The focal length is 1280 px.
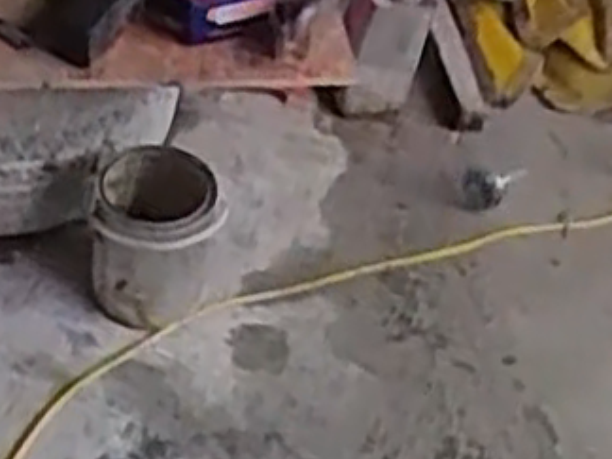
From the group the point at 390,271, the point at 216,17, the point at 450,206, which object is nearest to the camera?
the point at 216,17

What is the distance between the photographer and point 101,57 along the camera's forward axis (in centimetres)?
155.7

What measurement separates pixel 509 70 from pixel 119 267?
0.893 metres

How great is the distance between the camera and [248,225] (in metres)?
2.015

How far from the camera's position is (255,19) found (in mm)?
1598

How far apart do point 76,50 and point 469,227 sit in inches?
32.60

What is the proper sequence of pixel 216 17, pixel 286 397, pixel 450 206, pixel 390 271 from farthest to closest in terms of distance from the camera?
1. pixel 450 206
2. pixel 390 271
3. pixel 286 397
4. pixel 216 17

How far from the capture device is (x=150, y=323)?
182.0 centimetres

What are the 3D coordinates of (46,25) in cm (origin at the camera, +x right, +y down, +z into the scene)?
(-32.6, -25.8, 158.2)

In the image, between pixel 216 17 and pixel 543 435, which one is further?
pixel 543 435

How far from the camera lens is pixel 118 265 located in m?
1.750

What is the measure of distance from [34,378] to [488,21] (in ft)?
3.616

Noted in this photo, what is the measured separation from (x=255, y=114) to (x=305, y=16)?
0.592 meters

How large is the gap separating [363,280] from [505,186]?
0.342 metres

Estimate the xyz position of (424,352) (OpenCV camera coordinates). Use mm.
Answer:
(168, 177, 1881)

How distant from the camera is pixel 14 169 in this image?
1.775 m

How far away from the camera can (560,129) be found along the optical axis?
2265mm

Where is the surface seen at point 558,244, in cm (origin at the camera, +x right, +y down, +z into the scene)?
(40.0, 2.4, 211.1)

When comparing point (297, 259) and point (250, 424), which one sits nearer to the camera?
point (250, 424)

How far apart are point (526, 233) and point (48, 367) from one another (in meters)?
0.822

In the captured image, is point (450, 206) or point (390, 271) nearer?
point (390, 271)

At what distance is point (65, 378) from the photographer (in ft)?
5.780

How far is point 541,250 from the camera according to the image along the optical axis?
210.8 centimetres
